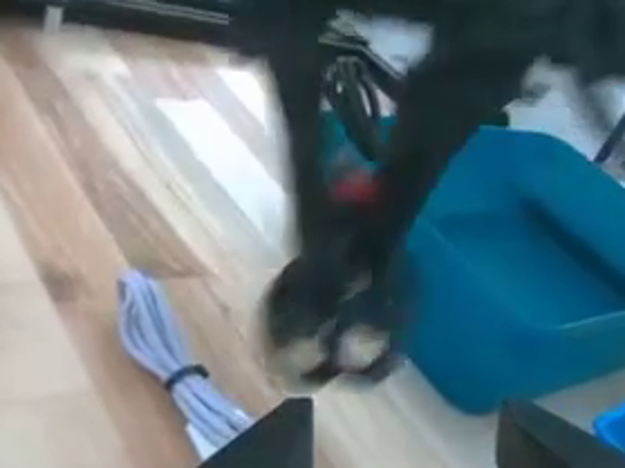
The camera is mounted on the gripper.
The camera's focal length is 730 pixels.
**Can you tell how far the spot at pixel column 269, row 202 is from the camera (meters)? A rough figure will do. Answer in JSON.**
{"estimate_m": 0.45}

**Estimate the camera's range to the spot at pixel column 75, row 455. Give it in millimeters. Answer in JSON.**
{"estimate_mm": 251}

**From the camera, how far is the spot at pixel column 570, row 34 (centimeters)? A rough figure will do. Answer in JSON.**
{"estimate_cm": 20}

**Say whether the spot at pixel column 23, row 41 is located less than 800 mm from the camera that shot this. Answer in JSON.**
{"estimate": true}

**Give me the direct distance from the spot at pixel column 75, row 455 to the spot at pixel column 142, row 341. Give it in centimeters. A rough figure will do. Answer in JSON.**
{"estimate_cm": 6}

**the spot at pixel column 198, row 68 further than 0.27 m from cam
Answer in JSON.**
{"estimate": true}

